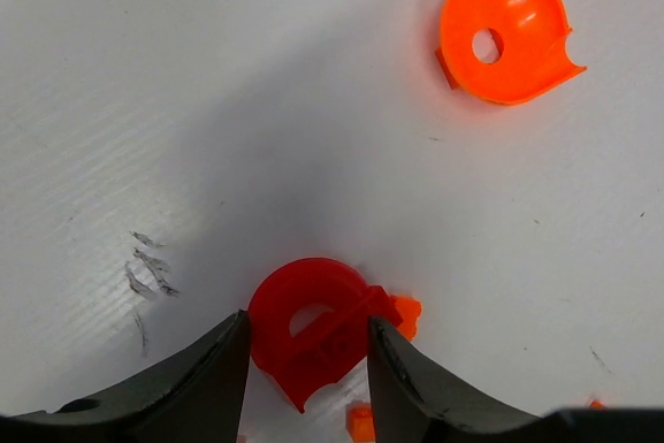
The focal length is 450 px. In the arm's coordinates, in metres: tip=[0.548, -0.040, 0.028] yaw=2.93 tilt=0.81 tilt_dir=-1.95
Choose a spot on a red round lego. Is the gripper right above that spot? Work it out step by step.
Red round lego: at (304, 300)
Where the gripper would land: (305, 322)
Offset right in the picture ≈ 0.000 m
Offset up in the picture ≈ 0.007 m
Picture right, in the arm's axes = (cos(yaw), sin(yaw)) = (cos(2.93), sin(2.93)) = (-0.978, 0.210)
Picture up, in the arm's axes = (-sin(yaw), cos(yaw)) = (-0.210, -0.978)
Move = offset right × picture right + offset up × picture up = 0.000 × (-0.978, 0.210) + 0.007 × (-0.210, -0.978) = (-0.001, -0.007) m
New position = tip + move = (0.548, -0.040) + (-0.001, -0.007) = (0.547, -0.047) m
Distance to move = √((-0.001)² + (-0.007)²) = 0.007 m
Lined up (within 0.02 m)? 0.007 < 0.02, so yes
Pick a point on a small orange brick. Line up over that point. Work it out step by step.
Small orange brick: at (360, 424)
Where the gripper would land: (305, 322)
Offset right in the picture ≈ 0.022 m
Offset up in the picture ≈ -0.042 m
Picture right, in the arm's axes = (cos(yaw), sin(yaw)) = (cos(2.93), sin(2.93)) = (-0.978, 0.210)
Picture up, in the arm's axes = (-sin(yaw), cos(yaw)) = (-0.210, -0.978)
Move = offset right × picture right + offset up × picture up = 0.022 × (-0.978, 0.210) + (-0.042) × (-0.210, -0.978) = (-0.013, 0.046) m
New position = tip + move = (0.548, -0.040) + (-0.013, 0.046) = (0.535, 0.006) m
Distance to move = √((-0.013)² + 0.046²) = 0.048 m
Lined up before moving (within 0.02 m)? 0.048 ≥ 0.02, so no
